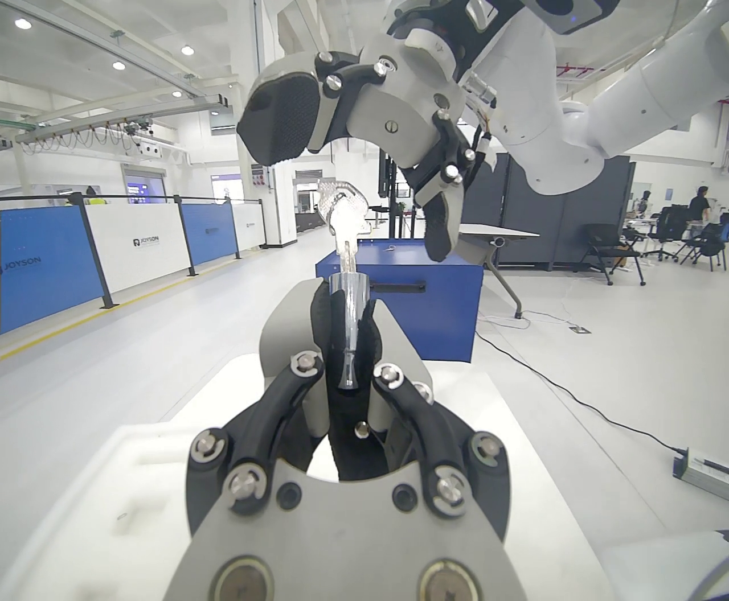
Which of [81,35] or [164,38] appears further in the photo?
[164,38]

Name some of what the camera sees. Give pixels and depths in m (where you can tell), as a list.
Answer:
- silver key (344,208)
- lock (351,329): 0.118 m

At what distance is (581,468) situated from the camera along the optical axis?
39.42 inches

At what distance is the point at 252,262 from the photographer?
4962 millimetres

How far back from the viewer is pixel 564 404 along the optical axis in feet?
4.43

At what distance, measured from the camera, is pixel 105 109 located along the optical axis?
15.111 ft

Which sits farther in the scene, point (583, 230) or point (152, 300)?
point (583, 230)

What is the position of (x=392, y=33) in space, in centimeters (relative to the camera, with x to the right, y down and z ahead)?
(2.9, -18.0, 16.9)

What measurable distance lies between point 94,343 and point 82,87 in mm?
5440

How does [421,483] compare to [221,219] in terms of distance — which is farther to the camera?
[221,219]

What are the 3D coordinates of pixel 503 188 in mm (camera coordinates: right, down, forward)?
(2048, -1558, 3530)

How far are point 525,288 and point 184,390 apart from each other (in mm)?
3520

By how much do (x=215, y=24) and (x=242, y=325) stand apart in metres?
5.37

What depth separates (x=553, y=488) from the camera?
331mm

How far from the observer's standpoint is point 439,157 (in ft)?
0.54

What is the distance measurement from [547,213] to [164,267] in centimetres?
527.3

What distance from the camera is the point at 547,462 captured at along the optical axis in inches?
41.07

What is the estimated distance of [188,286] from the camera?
11.728 feet
